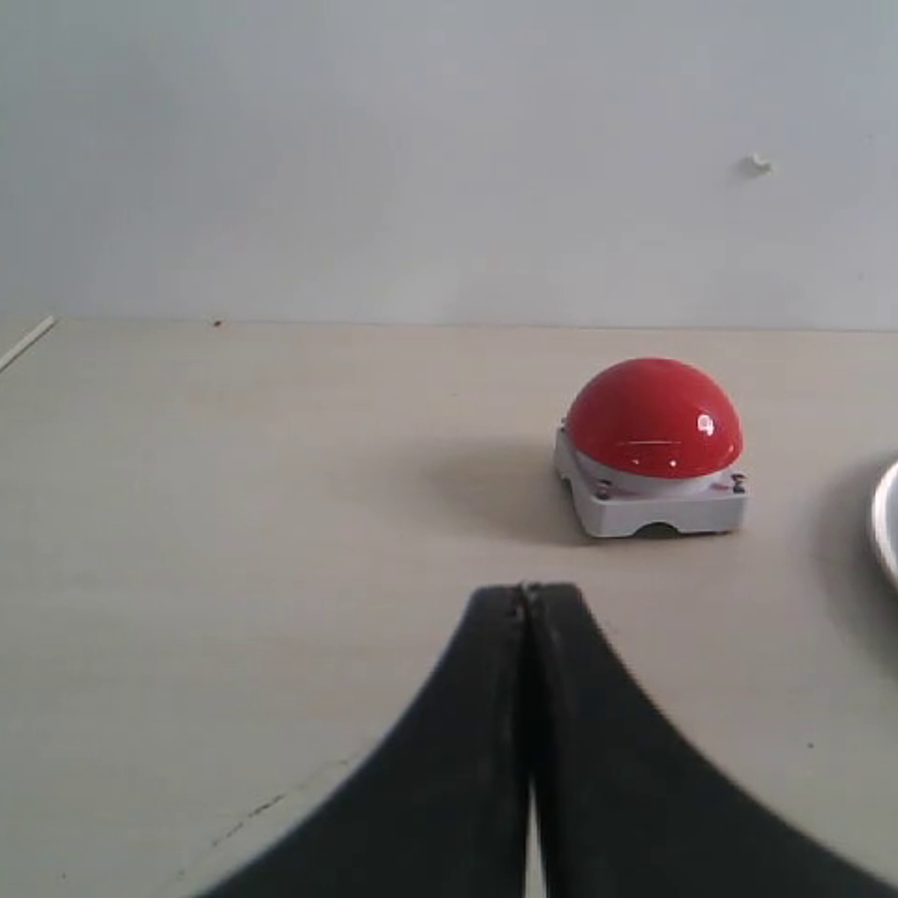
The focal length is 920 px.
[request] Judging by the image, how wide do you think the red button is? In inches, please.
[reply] 3.5
